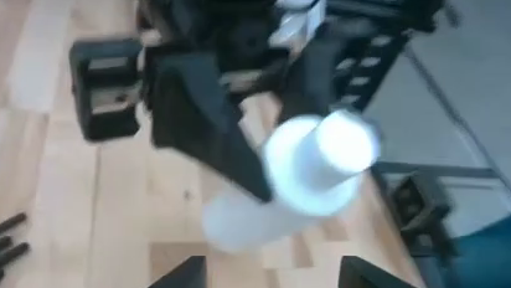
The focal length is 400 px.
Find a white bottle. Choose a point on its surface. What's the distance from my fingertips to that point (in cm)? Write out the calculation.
Where the fingertips would meet: pixel (281, 275), depth ~ 11.0 cm
White bottle: pixel (320, 150), depth ~ 16.3 cm
Forward = object depth - fingertip depth = 16.3 - 11.0 = 5.3 cm
Right of the fingertips ~ 2.1 cm
Down from the fingertips ~ -4.1 cm
Total distance = sqrt(forward**2 + right**2 + down**2) = sqrt(5.3**2 + 2.1**2 + (-4.1)**2) = 7.0 cm
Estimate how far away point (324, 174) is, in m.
0.17
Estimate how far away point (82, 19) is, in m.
0.49
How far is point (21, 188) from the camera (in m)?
0.32
